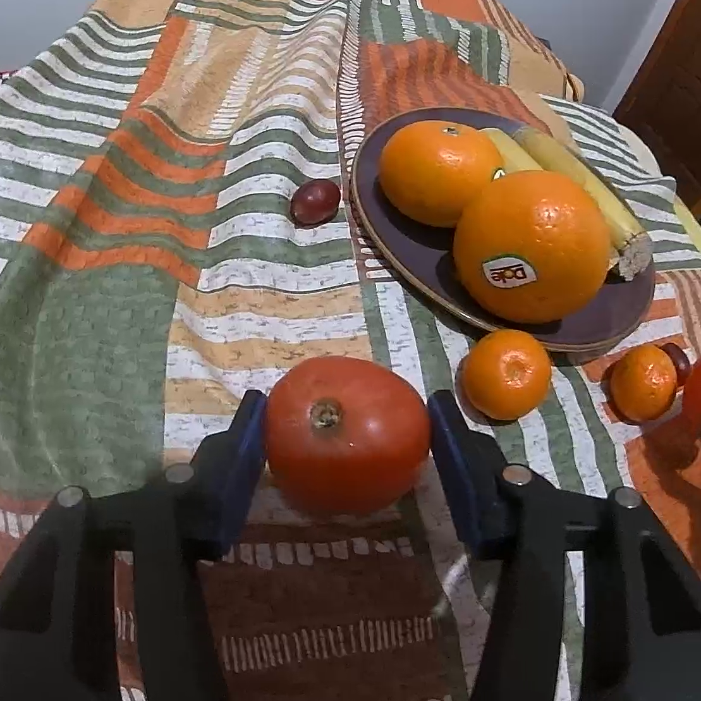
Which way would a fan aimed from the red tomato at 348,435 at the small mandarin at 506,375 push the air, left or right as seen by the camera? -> right
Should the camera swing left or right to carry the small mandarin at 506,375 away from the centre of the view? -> left
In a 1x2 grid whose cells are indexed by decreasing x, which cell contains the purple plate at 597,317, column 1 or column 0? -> column 0
